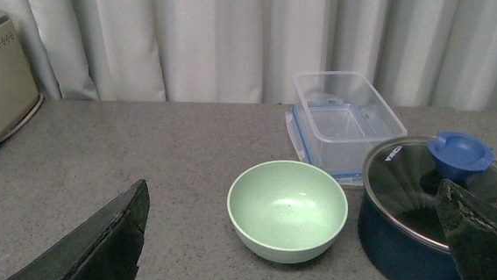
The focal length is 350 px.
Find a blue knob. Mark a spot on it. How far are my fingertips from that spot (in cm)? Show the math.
Where the fingertips would meet: at (284, 188), depth ≈ 10.0 cm
Blue knob: at (460, 153), depth ≈ 34.3 cm
Ahead = object depth − fingertip depth = 34.3 − 10.0 = 24.3 cm
Right of the fingertips ≈ 19.4 cm
Down from the fingertips ≈ 2.0 cm
Total distance = √(ahead² + right² + down²) = √(24.3² + 19.4² + 2.0²) = 31.2 cm
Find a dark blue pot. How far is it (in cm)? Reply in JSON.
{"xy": [415, 254], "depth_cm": 32.4}
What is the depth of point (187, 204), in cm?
46.0
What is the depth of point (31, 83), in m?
0.650
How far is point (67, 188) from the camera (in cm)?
48.9
